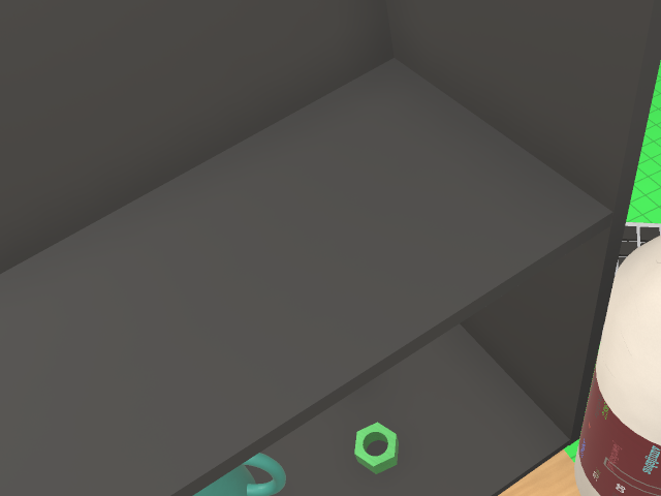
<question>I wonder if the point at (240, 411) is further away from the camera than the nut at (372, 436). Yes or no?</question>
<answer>No.</answer>
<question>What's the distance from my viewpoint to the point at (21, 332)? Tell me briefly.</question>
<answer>The depth at the point at (21, 332) is 340 millimetres.</answer>
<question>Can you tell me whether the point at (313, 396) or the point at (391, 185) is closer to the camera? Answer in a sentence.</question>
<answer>Of the point at (313, 396) and the point at (391, 185), the shallower in depth is the point at (313, 396).</answer>
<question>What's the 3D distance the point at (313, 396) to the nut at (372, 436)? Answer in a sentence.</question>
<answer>As the crow flies, the point at (313, 396) to the nut at (372, 436) is 271 millimetres.</answer>
